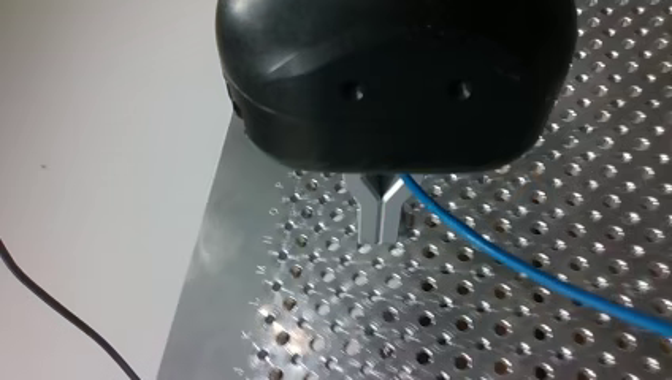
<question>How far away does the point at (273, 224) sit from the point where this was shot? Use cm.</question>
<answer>Its depth is about 31.3 cm.</answer>
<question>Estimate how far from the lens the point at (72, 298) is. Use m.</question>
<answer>About 0.326 m.</answer>
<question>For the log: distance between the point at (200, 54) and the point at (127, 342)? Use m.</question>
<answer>My estimate is 0.239 m.</answer>
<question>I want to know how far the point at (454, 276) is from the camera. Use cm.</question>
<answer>Roughly 27.6 cm from the viewpoint.</answer>
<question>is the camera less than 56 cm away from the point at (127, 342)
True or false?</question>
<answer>true</answer>
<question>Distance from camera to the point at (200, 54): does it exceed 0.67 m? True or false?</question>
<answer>false</answer>
